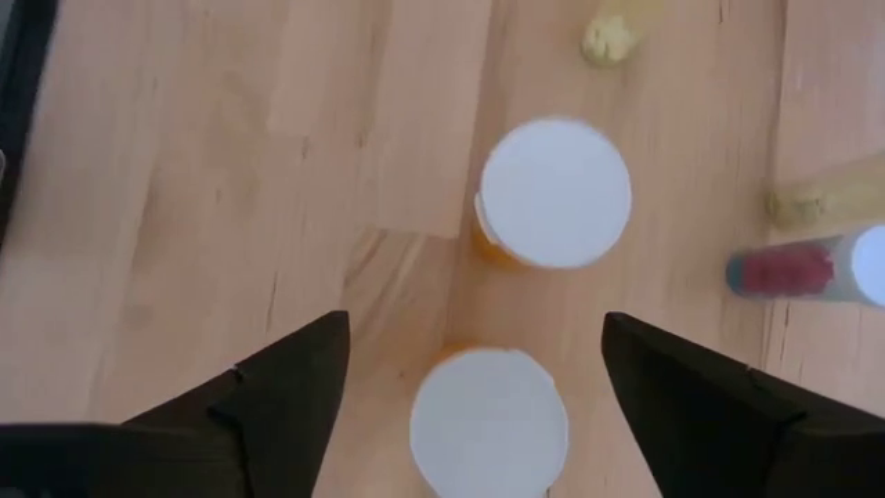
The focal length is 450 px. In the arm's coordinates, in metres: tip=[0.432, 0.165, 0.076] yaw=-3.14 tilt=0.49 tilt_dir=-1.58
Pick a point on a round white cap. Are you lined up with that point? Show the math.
Round white cap: pixel (490, 419)
Going straight down, the gripper lands at: (462, 321)
Error right in the picture: about 0.004 m
Error up in the picture: about -0.027 m
Picture right, in the arm's axes = (cos(yaw), sin(yaw)) = (cos(-3.14), sin(-3.14)) = (-1.000, -0.002)
Picture up, in the arm's axes = (-sin(yaw), cos(yaw)) = (0.002, -1.000)
Move = error right * picture right + error up * picture up = 0.004 * (-1.000, -0.002) + (-0.027) * (0.002, -1.000) = (-0.004, 0.027) m
Goal = tip + move = (0.432, 0.165) + (-0.004, 0.027) = (0.428, 0.192) m
Distance to move = sqrt((-0.004)^2 + 0.027^2) = 0.027 m
Lined up (within 0.02 m)? 0.027 >= 0.02, so no
